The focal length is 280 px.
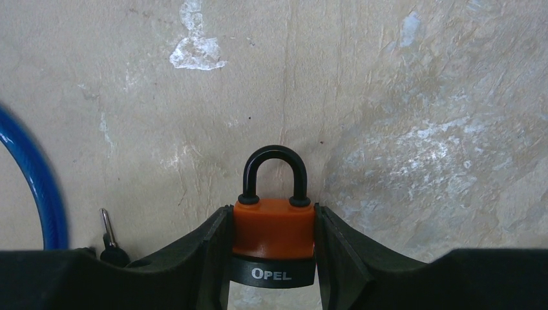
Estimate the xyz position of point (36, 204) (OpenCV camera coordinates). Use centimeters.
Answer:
(-16.9, 3.2, 19.2)

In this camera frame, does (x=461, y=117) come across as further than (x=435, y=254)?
No

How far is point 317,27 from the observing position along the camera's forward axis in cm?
14.4

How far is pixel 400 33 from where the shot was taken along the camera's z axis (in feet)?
0.46

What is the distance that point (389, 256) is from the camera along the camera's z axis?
77 mm

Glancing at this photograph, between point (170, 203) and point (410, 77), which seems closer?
point (410, 77)

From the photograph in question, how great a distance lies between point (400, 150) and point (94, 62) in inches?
7.41

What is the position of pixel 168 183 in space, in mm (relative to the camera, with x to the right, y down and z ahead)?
(-73, 16, 184)

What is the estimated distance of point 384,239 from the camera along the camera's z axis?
0.556 ft

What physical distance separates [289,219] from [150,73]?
0.386 feet

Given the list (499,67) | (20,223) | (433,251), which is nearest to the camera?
(499,67)

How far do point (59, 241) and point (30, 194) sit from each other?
41 mm

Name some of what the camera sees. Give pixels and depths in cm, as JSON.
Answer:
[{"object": "orange padlock", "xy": [274, 234], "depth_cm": 13.9}, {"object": "black shackle", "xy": [274, 155], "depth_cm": 14.1}]

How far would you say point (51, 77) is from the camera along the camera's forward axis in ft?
0.58

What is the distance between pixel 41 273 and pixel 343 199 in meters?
0.15

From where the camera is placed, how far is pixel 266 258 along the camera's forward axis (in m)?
0.14

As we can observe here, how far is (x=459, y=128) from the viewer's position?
0.479 ft

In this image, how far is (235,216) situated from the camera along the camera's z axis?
13.9cm
